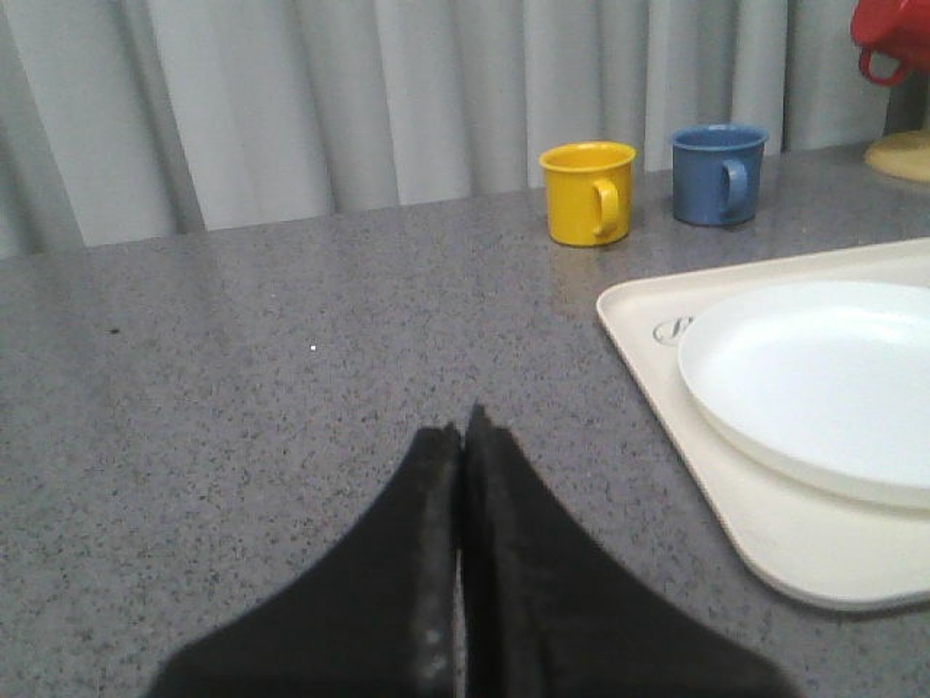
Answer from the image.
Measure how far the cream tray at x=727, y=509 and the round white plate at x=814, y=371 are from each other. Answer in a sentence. They're about 132 mm apart.
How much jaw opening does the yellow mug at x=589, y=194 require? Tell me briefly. Around 67 mm across.
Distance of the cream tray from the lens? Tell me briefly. 288 mm.
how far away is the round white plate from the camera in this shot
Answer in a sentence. That's 381 mm.
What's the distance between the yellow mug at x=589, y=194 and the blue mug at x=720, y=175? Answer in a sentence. The distance is about 105 mm.
